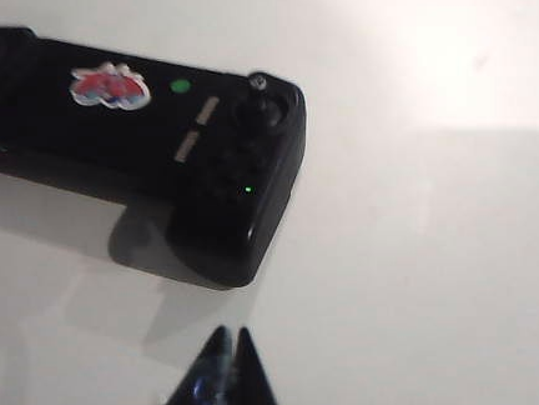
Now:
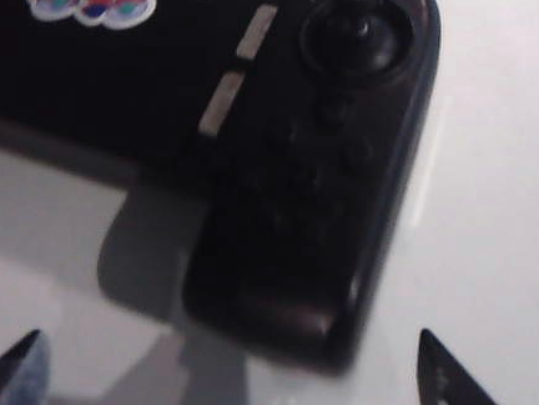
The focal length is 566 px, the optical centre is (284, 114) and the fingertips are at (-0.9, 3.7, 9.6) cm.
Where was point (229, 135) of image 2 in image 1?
[192, 160]
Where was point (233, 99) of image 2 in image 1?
[194, 144]
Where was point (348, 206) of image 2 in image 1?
[252, 186]
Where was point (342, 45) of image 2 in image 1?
[252, 114]
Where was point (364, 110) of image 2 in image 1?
[262, 143]
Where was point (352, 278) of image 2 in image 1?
[252, 221]
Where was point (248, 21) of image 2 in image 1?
[203, 105]
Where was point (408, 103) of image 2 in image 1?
[286, 142]
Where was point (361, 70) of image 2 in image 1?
[262, 126]
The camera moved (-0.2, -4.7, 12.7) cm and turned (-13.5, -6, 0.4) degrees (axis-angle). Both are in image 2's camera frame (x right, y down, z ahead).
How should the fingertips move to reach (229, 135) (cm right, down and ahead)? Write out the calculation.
In image 1: (192, 160)
Lens distortion: small
Without the rotation = (192, 160) rotated by (13.5, 6, -0.4) degrees = (252, 26)
Disparity in y = 26 - 135 = -109 px
Pixels from centre = 26 - 114 = -88 px
Depth = (focal length * move down - pixels from centre * move ahead) / disparity = (566 * (-4.7) - (-88) * 12.7) / (-109) = (-2660.2 - (-1117.6)) / (-109) = -1542.6 / (-109) = 14.2 cm
Right of the camera = (x - centre x) * depth / focal length = (229 - 284) * 14.2 / 566 = -1.4 cm
Down from the camera = (y - centre y) * depth / focal length = (135 - 114) * 14.2 / 566 = 0.5 cm
From the fingertips = (right, down, depth) - fingertips = (-1.4, 0.5, 14.2) - (-0.9, 3.7, 9.6) = (-0.5, -3.2, 4.6) cm
Is that point where the fingertips would close? no
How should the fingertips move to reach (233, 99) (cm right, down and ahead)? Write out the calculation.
In image 1: (194, 144)
Lens distortion: small
Without the rotation = (194, 144) rotated by (13.5, 6, -0.4) degrees = (253, 10)
Disparity in y = 10 - 99 = -89 px
Pixels from centre = 10 - 114 = -104 px
Depth = (focal length * move down - pixels from centre * move ahead) / disparity = (566 * (-4.7) - (-104) * 12.7) / (-89) = (-2660.2 - (-1320.8)) / (-89) = -1339.4 / (-89) = 15.0 cm
Right of the camera = (x - centre x) * depth / focal length = (233 - 284) * 15.0 / 566 = -1.4 cm
Down from the camera = (y - centre y) * depth / focal length = (99 - 114) * 15.0 / 566 = -0.4 cm
From the fingertips = (right, down, depth) - fingertips = (-1.4, -0.4, 15.0) - (-0.9, 3.7, 9.6) = (-0.5, -4.1, 5.4) cm
Is that point where the fingertips would close? no
